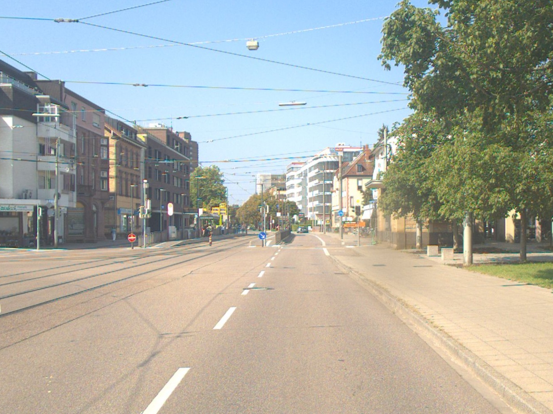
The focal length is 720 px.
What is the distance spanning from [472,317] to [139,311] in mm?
6022

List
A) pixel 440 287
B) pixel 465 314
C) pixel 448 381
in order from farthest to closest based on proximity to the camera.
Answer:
1. pixel 440 287
2. pixel 465 314
3. pixel 448 381

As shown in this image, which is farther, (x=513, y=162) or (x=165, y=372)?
(x=513, y=162)

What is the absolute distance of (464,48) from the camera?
1476cm

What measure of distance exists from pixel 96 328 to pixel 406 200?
2906 cm

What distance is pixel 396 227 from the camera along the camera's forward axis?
45561 millimetres

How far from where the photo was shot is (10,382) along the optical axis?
7.42 meters

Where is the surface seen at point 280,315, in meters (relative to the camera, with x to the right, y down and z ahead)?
(0.06, 1.78, 12.36)

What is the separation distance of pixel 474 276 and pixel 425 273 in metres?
2.47

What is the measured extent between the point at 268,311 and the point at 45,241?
54.8m

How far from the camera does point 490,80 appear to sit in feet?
52.8

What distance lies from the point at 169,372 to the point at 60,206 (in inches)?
2173

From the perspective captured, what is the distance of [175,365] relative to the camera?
795 centimetres

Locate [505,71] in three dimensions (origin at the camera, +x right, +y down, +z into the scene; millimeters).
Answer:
(5160, -2906, 16147)

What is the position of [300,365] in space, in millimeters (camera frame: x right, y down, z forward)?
(265, 1652, 7845)

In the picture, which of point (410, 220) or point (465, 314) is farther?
point (410, 220)

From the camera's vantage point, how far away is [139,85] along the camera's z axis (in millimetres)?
21377

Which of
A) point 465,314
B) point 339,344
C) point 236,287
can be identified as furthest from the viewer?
point 236,287

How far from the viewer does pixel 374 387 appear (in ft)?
22.4

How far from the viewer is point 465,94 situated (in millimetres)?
15681

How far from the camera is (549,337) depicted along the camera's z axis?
8855mm

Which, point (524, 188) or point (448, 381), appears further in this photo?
point (524, 188)

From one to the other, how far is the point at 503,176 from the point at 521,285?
38.4 feet
